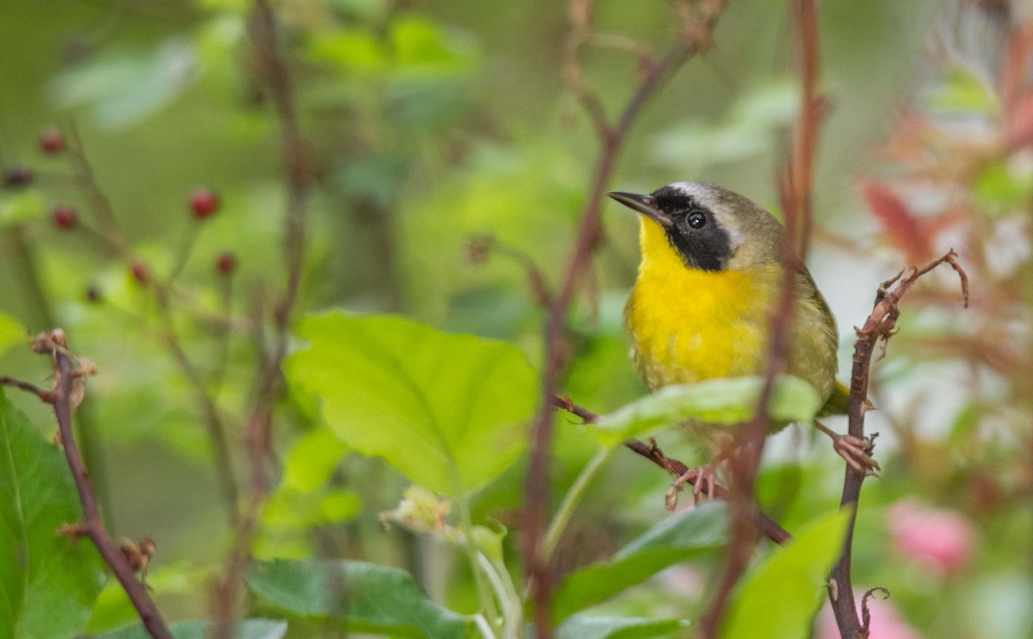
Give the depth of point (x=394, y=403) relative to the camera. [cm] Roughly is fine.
35

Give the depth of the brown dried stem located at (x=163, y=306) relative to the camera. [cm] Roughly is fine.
50

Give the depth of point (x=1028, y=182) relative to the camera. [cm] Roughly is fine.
55

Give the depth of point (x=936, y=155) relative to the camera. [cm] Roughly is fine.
59

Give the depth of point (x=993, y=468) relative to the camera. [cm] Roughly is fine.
60

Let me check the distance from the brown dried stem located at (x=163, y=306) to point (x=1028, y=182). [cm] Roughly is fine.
27

